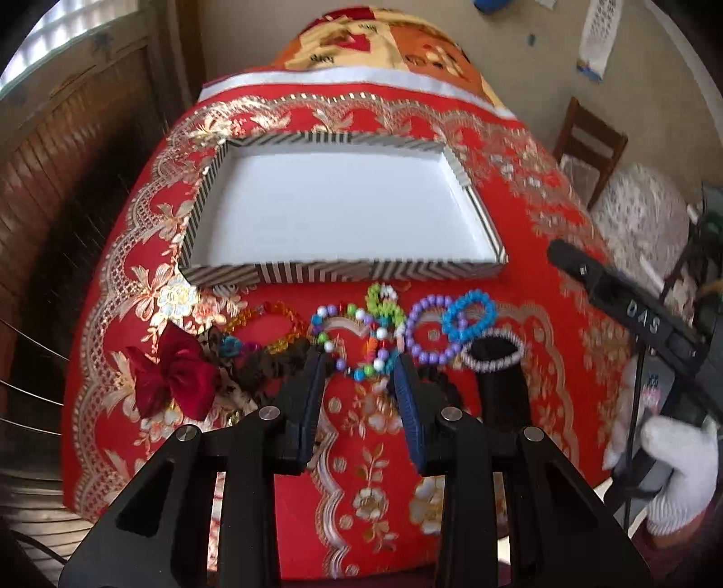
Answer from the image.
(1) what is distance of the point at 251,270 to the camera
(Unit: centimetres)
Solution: The camera is 23.3 centimetres from the point at 251,270.
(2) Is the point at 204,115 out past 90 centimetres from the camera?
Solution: No.
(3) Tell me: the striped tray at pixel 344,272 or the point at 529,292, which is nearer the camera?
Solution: Pretty sure it's the striped tray at pixel 344,272.
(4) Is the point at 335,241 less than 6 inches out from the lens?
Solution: No.
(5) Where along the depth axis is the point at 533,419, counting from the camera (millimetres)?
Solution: Around 227 millimetres.
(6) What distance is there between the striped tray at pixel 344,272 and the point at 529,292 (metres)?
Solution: Looks like 0.232 metres.
